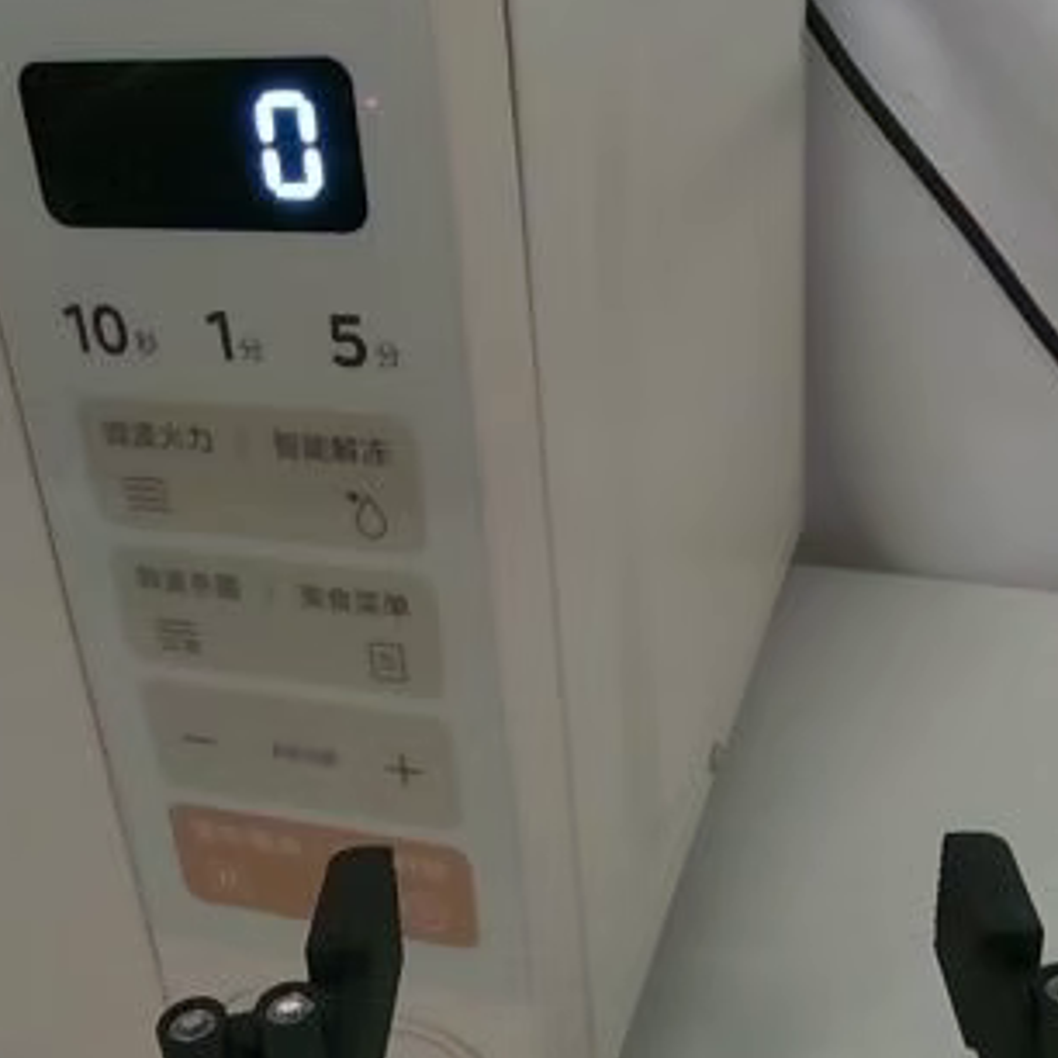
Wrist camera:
Please work out how wide the display near (146, 143) is. I need it in cm. Round it. Digits only.
2
Give me the range from the camera to the button near (333, 758). I need it in cm. Round it. Digits only.
23
